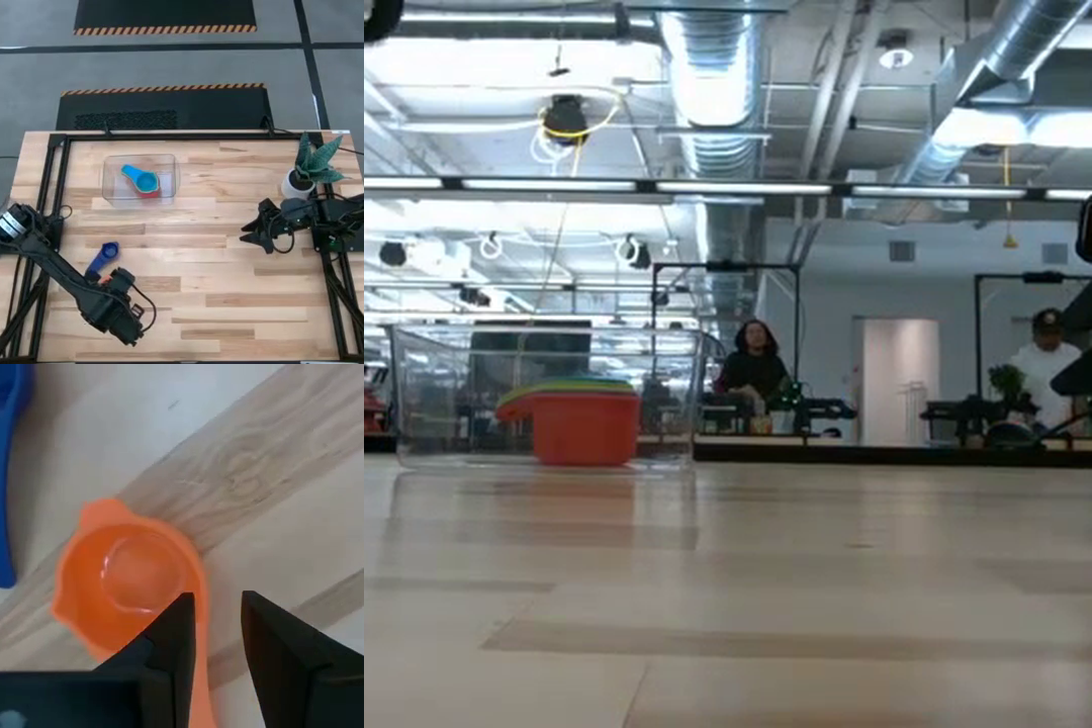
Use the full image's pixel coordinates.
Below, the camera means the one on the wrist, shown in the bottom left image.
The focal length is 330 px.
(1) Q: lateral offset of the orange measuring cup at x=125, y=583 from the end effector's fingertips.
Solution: 3.9 centimetres left
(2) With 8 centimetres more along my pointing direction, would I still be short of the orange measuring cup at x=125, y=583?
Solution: No
